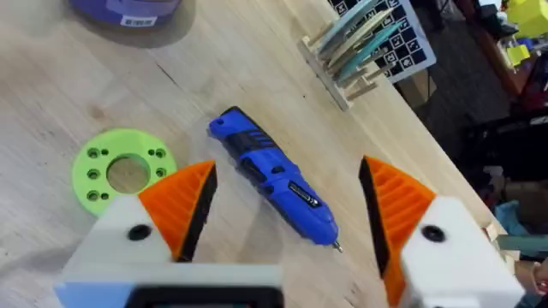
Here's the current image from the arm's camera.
Question: How far off is pixel column 336, row 166 from whoever took this picture? Tell me briefly.
Answer: Roughly 45.9 centimetres from the viewpoint.

Question: How far into the scene is pixel column 193, row 80, counting from the camera? Tell me briefly.
Answer: 37.1 centimetres, roughly.

Question: Depth difference? pixel column 326, row 70 vs. pixel column 137, row 182. Tell me briefly.
Answer: Pixel column 326, row 70 is 16.2 centimetres farther back.

Question: The blue electric screwdriver at column 274, row 174 and pixel column 358, row 180: which is further from the camera? Tell me briefly.
Answer: Looks like pixel column 358, row 180.

